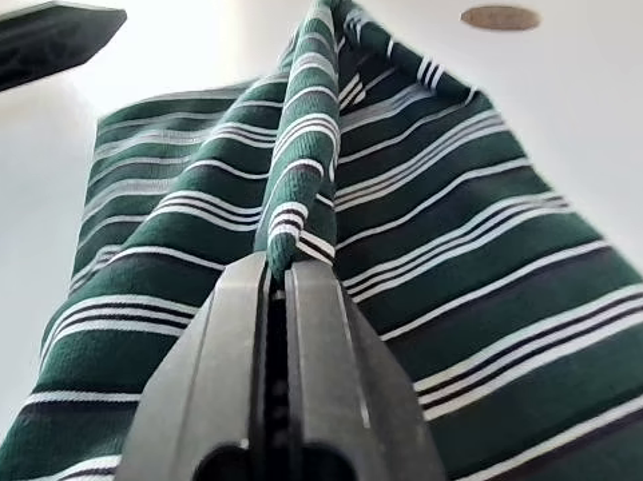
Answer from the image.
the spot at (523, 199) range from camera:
15.5 cm
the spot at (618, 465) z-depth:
10.6 cm
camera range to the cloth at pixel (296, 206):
10.9 cm
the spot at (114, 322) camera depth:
10.9 cm
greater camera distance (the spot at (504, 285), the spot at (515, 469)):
the spot at (504, 285)
